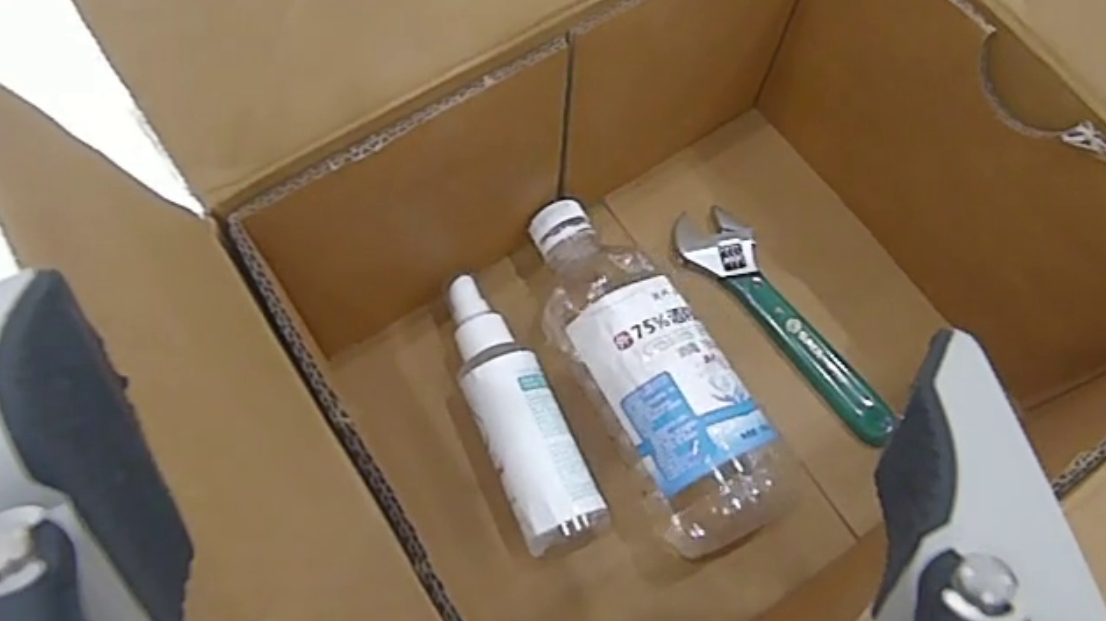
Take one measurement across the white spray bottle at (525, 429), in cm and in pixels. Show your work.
Real span ≈ 12.8 cm
Edge pixels: (459, 276), (574, 541)
Span in the image = √((574 - 459)² + (541 - 276)²) = 289 px
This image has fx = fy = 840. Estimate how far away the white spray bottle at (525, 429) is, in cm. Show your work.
Distance from the camera = focal length · real span / span in the image = 840 · 12.8 / 289 = 37.2 cm
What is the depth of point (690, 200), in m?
0.424
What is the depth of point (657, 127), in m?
0.394
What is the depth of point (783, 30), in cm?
39.2
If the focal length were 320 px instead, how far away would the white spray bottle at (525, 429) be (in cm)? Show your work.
Distance from the camera = focal length · real span / span in the image = 320 · 12.8 / 289 = 14.2 cm
